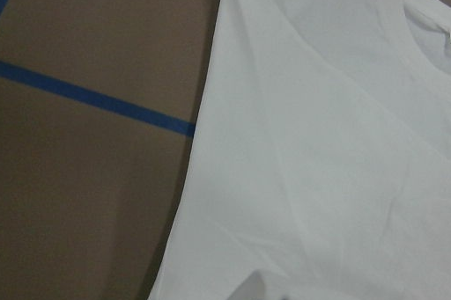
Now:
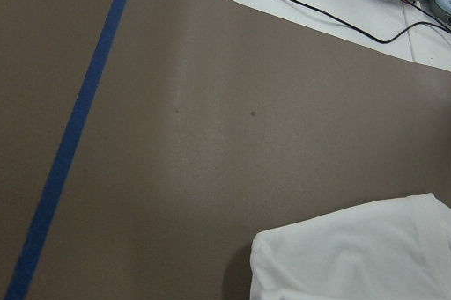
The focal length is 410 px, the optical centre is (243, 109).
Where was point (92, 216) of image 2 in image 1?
out of view
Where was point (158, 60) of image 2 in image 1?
out of view
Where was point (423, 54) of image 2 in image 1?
out of view
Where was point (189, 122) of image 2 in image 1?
out of view
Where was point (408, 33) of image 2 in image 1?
out of view
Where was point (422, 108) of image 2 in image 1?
out of view
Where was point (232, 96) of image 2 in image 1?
out of view
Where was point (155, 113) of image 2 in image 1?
out of view
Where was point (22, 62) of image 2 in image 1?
out of view
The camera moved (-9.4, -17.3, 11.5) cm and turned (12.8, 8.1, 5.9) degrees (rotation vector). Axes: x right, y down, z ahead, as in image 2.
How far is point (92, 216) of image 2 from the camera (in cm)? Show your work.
Same point in image 1: out of view, so can't triangulate
Depth ≈ 24.1 cm
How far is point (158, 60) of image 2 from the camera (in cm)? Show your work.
Same point in image 1: out of view, so can't triangulate
Depth ≈ 31.5 cm
